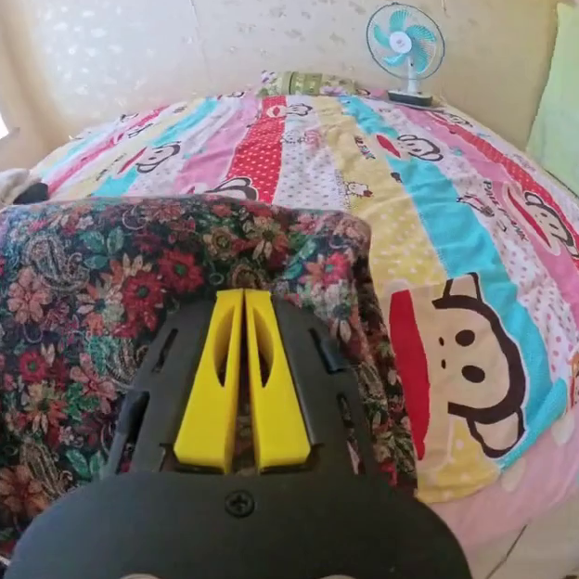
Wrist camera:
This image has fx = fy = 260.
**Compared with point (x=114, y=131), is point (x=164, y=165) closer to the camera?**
yes

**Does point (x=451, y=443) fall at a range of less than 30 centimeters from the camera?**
yes

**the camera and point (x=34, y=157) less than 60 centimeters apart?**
no

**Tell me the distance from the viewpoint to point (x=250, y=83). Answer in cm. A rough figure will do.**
about 124 centimeters

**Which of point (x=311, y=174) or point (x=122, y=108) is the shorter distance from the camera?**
point (x=311, y=174)

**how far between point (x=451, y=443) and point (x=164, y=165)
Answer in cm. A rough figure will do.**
about 74 centimeters

